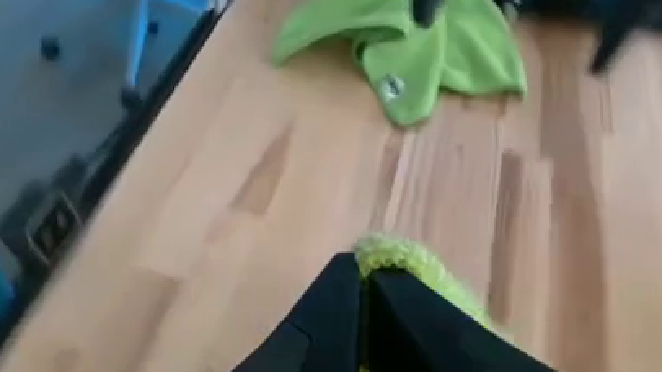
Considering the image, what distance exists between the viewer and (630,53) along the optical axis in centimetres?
56.9

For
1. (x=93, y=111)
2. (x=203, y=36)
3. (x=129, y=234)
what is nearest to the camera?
(x=129, y=234)

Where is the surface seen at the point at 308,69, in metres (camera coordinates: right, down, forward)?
(-0.023, -0.116, 0.527)

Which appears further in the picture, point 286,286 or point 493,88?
point 493,88

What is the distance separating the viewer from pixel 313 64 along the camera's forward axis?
0.533m

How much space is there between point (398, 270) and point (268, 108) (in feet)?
1.355

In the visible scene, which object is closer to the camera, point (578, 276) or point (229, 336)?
point (229, 336)

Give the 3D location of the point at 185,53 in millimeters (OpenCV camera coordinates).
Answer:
(-149, -135, 533)

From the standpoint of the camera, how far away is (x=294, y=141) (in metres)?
0.472

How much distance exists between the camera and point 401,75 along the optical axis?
509mm

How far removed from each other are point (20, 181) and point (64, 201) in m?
1.179

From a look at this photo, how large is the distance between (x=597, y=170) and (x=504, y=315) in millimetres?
175

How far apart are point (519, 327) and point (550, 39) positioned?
0.339m

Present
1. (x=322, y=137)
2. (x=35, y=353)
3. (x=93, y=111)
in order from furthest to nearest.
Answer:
1. (x=93, y=111)
2. (x=322, y=137)
3. (x=35, y=353)

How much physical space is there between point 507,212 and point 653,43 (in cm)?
30.3

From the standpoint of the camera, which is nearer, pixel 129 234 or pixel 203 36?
pixel 129 234

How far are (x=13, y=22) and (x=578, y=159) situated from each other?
1882mm

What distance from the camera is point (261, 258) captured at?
1.317ft

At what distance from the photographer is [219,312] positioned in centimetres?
37.4

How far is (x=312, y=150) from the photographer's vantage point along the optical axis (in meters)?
0.466

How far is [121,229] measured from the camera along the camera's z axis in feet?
1.342

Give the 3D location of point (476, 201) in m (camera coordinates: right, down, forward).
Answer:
(0.121, 0.013, 0.445)

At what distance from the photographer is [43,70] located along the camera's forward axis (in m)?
1.611
